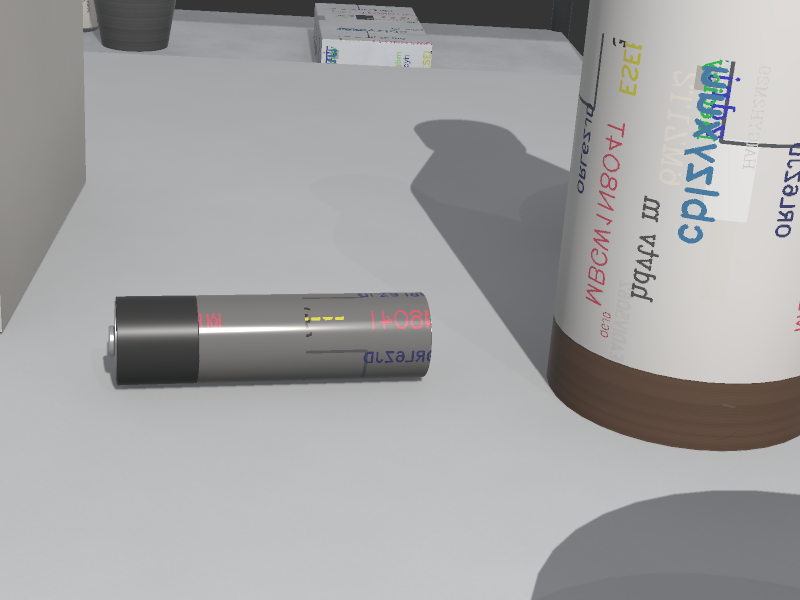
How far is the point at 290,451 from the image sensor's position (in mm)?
264

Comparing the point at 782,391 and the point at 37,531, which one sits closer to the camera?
the point at 37,531

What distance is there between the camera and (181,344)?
0.912 feet

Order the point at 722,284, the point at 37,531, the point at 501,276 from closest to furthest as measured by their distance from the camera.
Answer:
the point at 37,531
the point at 722,284
the point at 501,276

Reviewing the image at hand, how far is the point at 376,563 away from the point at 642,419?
73 millimetres

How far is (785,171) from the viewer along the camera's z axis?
0.837 ft

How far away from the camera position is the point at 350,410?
28.2 centimetres

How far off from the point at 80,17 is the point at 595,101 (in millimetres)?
179

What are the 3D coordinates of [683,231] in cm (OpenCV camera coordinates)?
(5.4, -1.3, 26.1)

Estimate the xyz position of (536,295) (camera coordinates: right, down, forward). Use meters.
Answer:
(0.034, -0.001, 0.349)

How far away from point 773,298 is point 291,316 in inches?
3.77

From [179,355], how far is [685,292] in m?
0.101

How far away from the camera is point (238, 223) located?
0.385 meters

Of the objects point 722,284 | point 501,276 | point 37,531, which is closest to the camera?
point 37,531

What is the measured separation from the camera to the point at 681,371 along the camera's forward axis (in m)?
0.270

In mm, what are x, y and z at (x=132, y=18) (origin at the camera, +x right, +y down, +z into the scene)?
(-238, -251, 1232)

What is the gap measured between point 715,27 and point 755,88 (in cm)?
1.3

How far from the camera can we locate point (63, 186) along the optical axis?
373mm

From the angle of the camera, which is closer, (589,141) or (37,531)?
(37,531)

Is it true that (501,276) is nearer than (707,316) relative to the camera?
No

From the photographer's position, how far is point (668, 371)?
271 millimetres

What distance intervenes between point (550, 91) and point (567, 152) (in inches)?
3.60

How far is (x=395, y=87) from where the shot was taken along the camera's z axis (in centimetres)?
55.1
